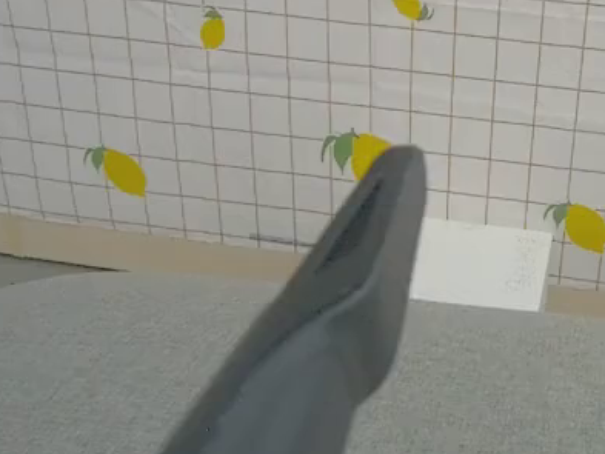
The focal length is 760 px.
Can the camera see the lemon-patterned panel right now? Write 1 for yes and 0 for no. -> 1
